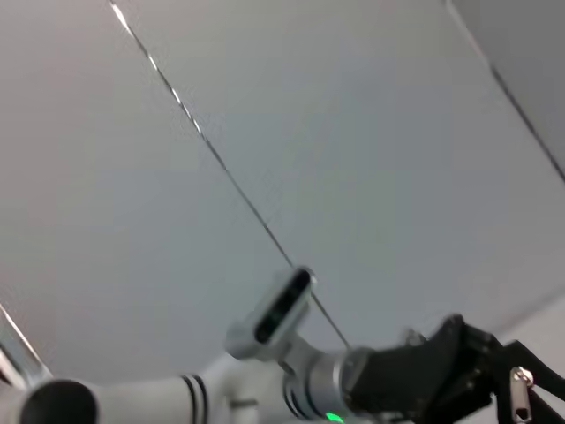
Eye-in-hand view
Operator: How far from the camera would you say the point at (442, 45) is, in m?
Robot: 0.81
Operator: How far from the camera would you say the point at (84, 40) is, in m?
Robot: 0.78
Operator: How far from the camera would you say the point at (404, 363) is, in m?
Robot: 0.39
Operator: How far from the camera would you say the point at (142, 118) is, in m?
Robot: 0.79
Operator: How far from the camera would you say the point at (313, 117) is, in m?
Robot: 0.80
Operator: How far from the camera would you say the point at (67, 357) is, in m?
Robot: 0.79
